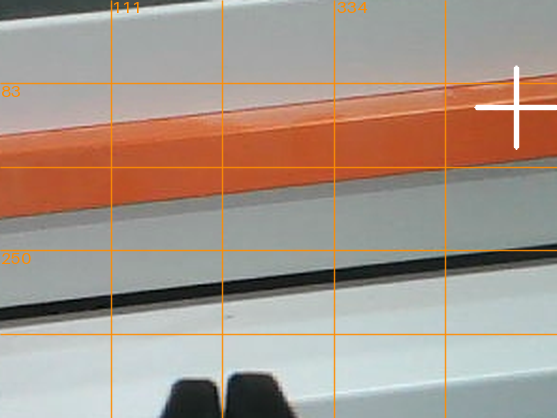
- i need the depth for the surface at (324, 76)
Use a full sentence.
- The z-distance from the camera to the surface at (324, 76) is 31.0 cm.
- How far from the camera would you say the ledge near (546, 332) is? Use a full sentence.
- Measured from the camera, the ledge near (546, 332) is 30.4 cm away.
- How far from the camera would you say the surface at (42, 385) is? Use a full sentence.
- From the lens, the surface at (42, 385) is about 29.2 cm away.
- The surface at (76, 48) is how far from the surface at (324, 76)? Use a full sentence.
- A straight line from the surface at (324, 76) to the surface at (76, 48) would be 8.3 cm long.
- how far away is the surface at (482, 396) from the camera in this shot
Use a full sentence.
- The camera is separated from the surface at (482, 396) by 29.1 cm.
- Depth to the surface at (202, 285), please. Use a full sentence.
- From the lens, the surface at (202, 285) is about 33.6 cm away.
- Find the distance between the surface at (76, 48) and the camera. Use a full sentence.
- From where the picture was taken, the surface at (76, 48) is about 29.6 cm away.
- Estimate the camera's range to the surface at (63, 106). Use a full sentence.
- The estimated depth of the surface at (63, 106) from the camera is 30.2 cm.
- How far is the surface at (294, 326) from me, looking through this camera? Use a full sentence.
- Looking through the camera, the surface at (294, 326) is about 31.2 cm away.
